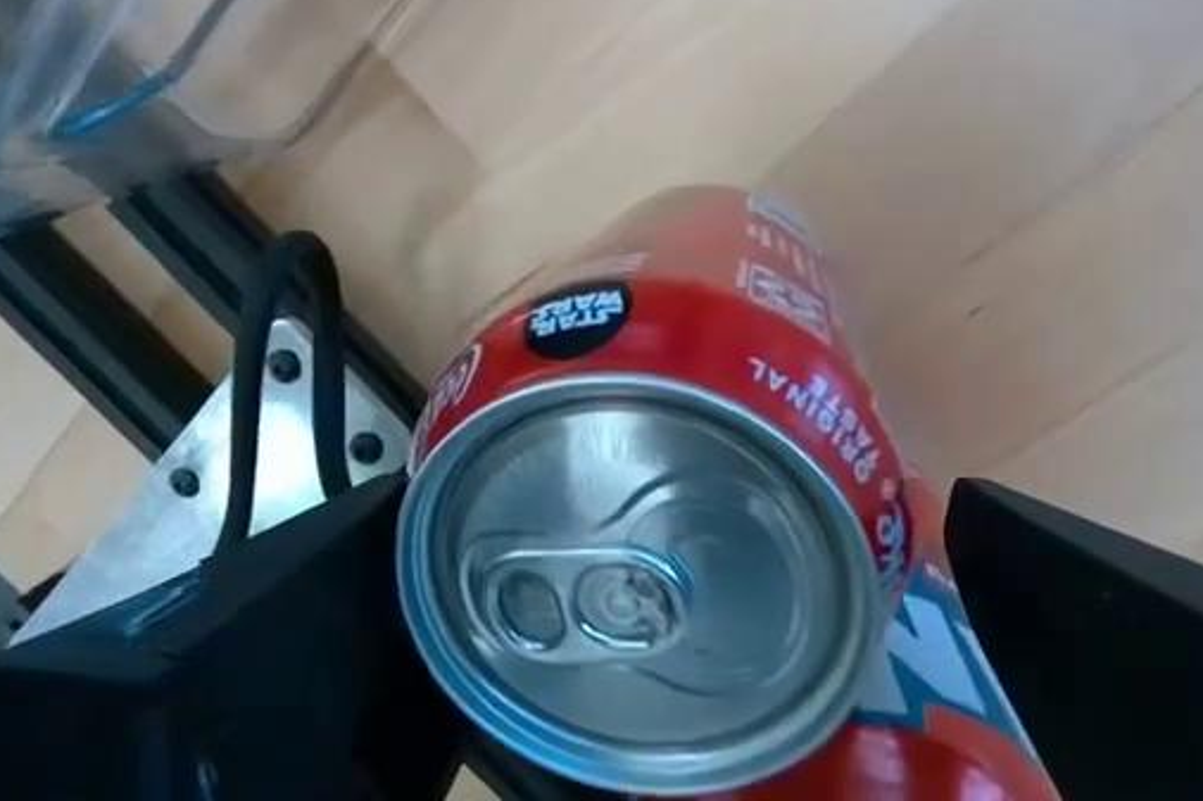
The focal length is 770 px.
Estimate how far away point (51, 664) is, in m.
0.055
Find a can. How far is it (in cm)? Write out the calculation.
Location: (657, 538)
Edge pixels: (403, 595), (880, 426)
Size in pixels = √((880 − 403)² + (595 − 426)²) = 506 px
True size ≈ 5.3 cm
Depth = focal length × true size ÷ size in pixels = 770 × 5.3 ÷ 506 = 8.1 cm
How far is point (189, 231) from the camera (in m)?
0.202
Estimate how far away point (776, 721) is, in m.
0.079
